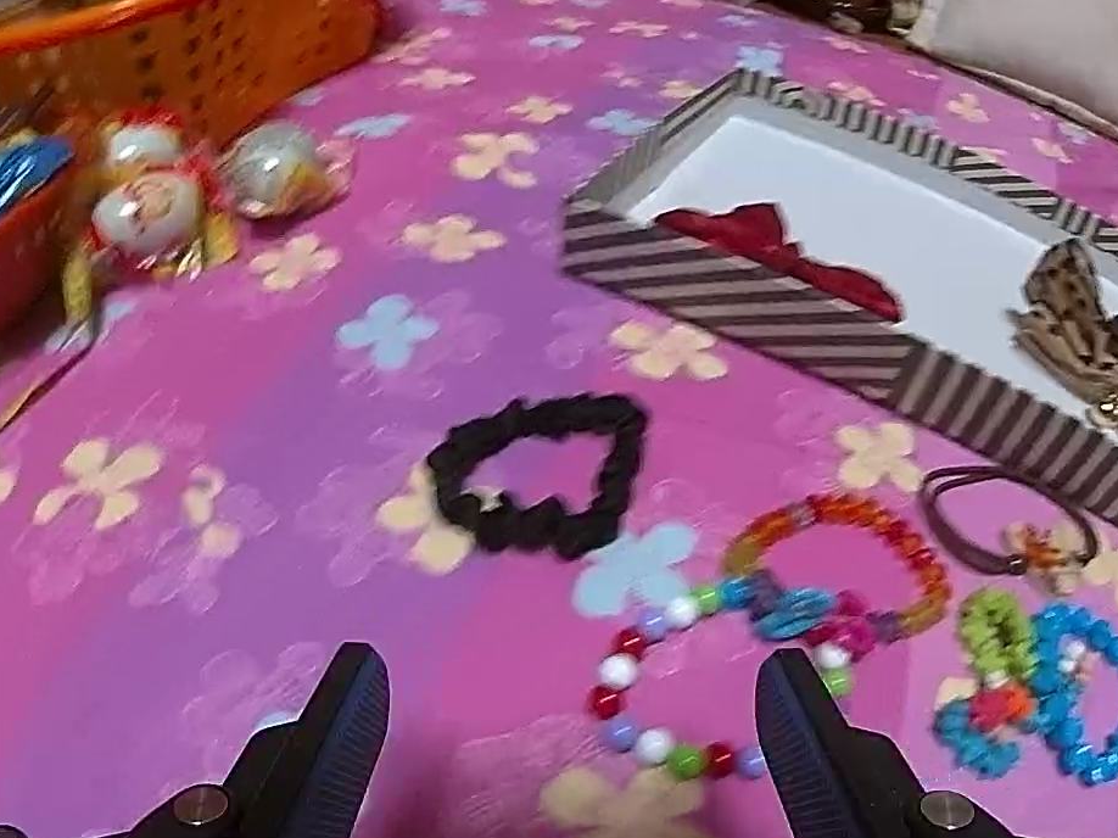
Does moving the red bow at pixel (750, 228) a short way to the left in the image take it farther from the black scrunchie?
no
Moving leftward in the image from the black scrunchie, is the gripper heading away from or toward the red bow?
away from
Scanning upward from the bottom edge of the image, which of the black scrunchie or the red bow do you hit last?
the red bow
